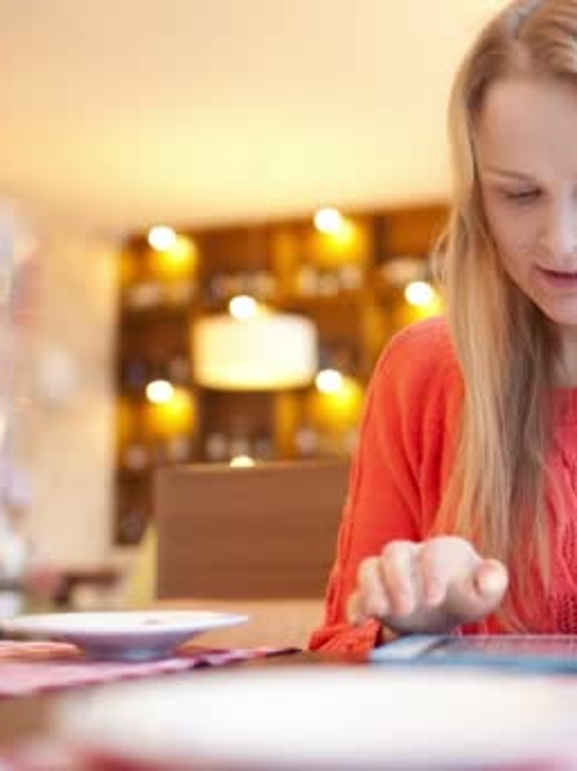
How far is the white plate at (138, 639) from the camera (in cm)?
82.8
